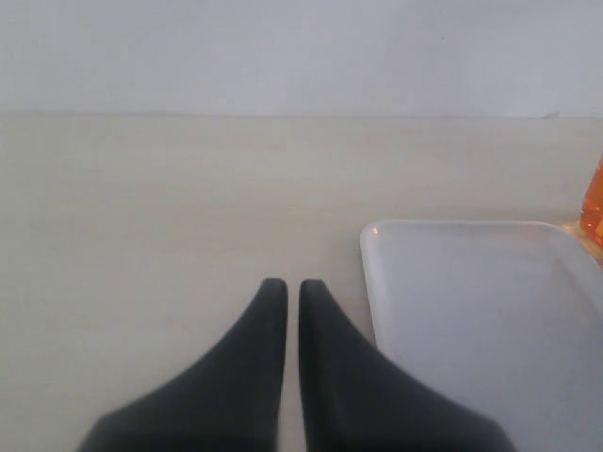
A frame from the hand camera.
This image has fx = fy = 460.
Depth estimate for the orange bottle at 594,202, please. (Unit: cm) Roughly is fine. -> ~44 centimeters
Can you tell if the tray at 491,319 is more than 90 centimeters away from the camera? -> no
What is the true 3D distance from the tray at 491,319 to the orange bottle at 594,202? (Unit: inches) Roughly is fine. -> ~7 inches
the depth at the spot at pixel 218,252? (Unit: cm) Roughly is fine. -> ~41 centimeters
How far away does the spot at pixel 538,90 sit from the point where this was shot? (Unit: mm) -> ~647 millimeters
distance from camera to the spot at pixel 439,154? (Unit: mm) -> ~571 millimeters
